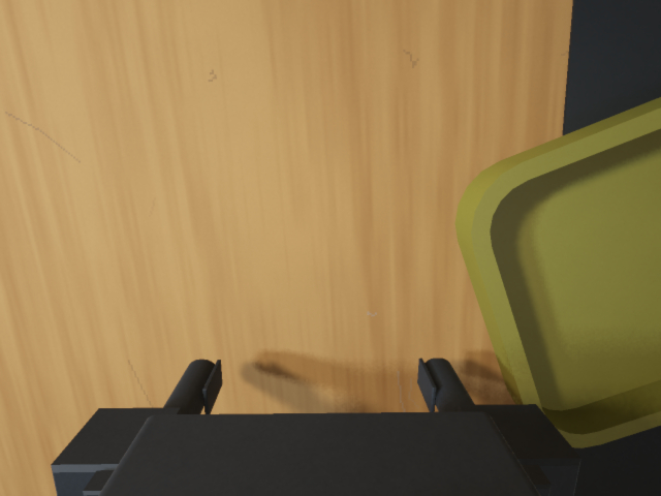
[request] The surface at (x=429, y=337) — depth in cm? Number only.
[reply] 14.8
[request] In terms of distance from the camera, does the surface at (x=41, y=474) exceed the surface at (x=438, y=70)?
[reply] Yes.
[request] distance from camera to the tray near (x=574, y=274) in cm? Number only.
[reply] 13.7
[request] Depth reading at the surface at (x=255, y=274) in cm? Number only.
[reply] 14.2
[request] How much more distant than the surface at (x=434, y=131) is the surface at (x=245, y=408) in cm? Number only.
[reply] 2.5
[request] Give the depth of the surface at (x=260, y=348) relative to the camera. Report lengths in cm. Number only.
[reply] 14.9
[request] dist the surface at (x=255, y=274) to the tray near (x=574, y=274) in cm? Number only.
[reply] 11.3
